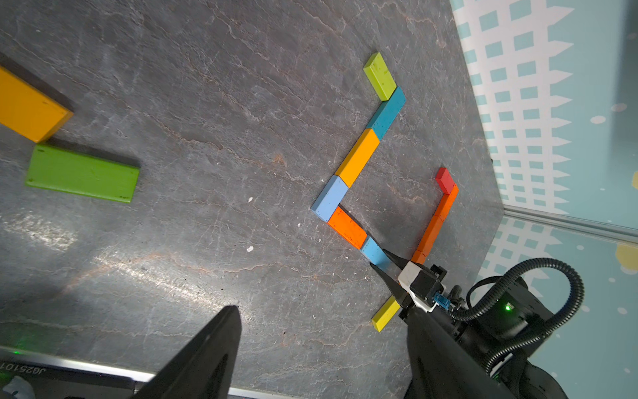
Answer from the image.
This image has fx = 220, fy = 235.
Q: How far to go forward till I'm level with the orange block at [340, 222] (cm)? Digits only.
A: 22
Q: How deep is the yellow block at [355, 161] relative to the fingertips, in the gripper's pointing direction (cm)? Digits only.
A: 26
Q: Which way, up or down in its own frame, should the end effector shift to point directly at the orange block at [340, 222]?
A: down
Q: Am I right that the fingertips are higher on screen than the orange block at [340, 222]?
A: no
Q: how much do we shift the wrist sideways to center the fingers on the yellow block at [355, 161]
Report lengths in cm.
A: 5 to the right
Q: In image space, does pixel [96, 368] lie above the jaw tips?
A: no
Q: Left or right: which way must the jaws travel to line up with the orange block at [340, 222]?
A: right
